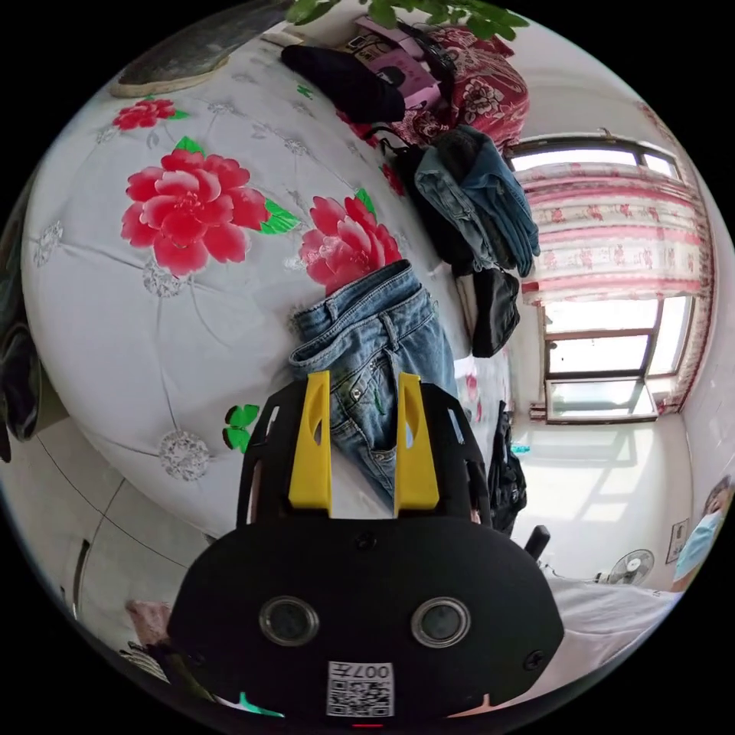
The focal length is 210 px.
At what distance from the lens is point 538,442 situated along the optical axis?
6.687 feet

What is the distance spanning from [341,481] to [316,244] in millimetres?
252

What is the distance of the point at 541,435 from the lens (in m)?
2.048

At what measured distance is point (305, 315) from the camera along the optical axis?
0.174m

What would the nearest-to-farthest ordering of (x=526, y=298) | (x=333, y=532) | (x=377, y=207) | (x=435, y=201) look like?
1. (x=333, y=532)
2. (x=377, y=207)
3. (x=435, y=201)
4. (x=526, y=298)

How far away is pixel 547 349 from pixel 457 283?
2.217 m

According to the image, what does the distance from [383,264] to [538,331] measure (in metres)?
2.157

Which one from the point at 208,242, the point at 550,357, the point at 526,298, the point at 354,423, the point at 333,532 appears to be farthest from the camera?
the point at 550,357

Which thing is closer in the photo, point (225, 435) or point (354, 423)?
point (225, 435)

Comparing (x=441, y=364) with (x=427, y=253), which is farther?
(x=427, y=253)

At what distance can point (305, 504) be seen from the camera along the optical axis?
0.197ft

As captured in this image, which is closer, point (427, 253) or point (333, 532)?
point (333, 532)

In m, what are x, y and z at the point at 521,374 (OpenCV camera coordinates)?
(1.707, -0.005, 2.088)

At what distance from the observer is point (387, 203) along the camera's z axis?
316mm

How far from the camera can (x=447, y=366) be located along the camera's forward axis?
1.089 feet

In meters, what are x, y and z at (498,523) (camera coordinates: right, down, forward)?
(0.753, 0.871, 0.942)

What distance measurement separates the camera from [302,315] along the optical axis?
0.572 ft

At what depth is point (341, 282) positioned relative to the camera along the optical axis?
9.04 inches

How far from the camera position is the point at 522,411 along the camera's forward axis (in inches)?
93.52

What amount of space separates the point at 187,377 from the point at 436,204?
1.691 ft

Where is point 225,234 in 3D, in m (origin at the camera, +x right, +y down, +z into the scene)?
(-0.117, -0.113, 0.129)

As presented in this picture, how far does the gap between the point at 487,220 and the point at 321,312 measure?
1.408 feet

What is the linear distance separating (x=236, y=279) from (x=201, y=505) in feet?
0.559
